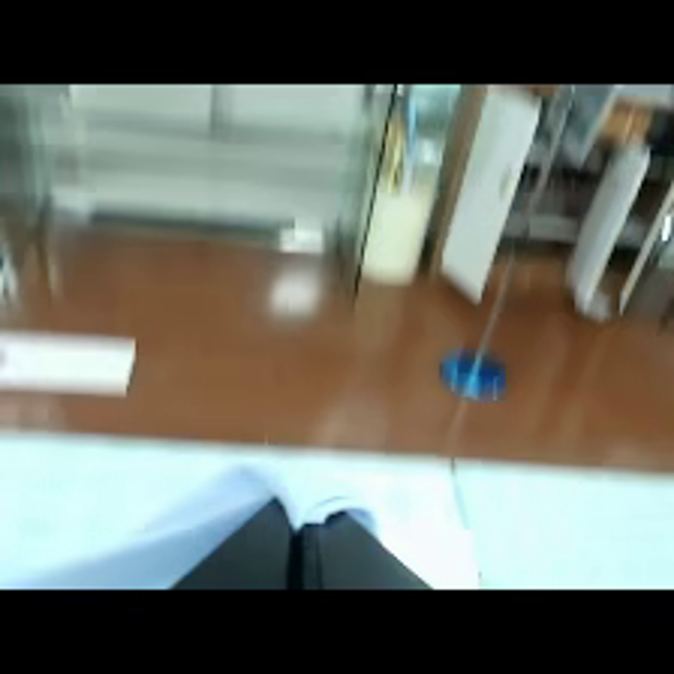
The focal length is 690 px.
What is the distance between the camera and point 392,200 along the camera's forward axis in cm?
258.5

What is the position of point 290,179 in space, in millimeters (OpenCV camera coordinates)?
(-10, -827, 2913)

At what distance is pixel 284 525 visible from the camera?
16.7cm

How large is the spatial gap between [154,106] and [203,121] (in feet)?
0.640

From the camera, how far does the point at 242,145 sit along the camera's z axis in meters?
2.833

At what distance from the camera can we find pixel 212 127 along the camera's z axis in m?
2.792

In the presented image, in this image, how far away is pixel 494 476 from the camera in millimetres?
996

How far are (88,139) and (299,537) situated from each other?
2928 millimetres

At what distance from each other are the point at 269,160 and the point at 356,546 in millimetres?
2872

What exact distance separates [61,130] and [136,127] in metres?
0.300

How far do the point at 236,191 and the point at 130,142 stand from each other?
0.466m

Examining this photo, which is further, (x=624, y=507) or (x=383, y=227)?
(x=383, y=227)

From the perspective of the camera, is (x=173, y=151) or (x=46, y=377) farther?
(x=173, y=151)

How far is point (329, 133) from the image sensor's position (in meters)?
2.804

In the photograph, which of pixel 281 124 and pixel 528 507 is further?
pixel 281 124

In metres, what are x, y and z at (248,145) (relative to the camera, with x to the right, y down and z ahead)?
(-0.182, -0.940, 2.834)

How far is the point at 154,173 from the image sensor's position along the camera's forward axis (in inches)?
113.50

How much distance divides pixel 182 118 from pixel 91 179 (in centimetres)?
46.7

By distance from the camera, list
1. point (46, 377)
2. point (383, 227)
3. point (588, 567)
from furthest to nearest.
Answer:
1. point (383, 227)
2. point (46, 377)
3. point (588, 567)

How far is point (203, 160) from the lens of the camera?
9.391 ft

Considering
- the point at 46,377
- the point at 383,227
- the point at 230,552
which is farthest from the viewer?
the point at 383,227

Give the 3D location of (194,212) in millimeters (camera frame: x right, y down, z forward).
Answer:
(-426, -702, 2978)

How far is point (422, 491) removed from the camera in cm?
95.5
